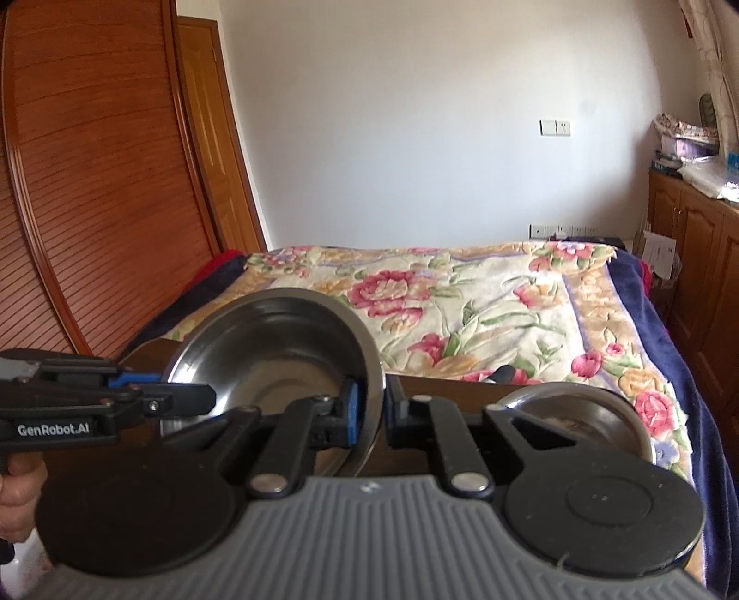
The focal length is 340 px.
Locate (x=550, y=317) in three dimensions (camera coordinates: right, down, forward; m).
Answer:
(0.439, 0.032, 0.766)

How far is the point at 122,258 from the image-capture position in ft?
2.743

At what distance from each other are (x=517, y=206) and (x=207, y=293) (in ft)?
5.129

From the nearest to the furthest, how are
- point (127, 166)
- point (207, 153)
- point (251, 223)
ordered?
point (127, 166)
point (207, 153)
point (251, 223)

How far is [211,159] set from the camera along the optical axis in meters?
1.755

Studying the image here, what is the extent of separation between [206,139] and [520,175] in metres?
1.808

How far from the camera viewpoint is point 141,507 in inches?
1.57

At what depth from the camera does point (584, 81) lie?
3.935 ft

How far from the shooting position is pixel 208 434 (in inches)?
3.03

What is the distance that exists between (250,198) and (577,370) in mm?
2104

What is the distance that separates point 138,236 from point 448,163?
151.1 cm

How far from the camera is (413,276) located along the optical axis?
1082 millimetres

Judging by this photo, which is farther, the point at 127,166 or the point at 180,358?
the point at 127,166

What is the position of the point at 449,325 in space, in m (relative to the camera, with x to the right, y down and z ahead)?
(0.188, 0.052, 0.833)

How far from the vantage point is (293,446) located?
0.246ft

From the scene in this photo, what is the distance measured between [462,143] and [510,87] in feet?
1.375

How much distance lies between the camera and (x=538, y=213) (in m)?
1.657

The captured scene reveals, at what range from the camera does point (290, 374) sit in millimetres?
180

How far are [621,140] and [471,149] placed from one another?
85.4 centimetres

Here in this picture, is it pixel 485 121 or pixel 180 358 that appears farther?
pixel 485 121

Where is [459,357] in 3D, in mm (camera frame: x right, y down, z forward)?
(189, 117, 727)

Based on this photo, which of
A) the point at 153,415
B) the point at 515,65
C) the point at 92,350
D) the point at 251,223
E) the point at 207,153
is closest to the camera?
the point at 153,415
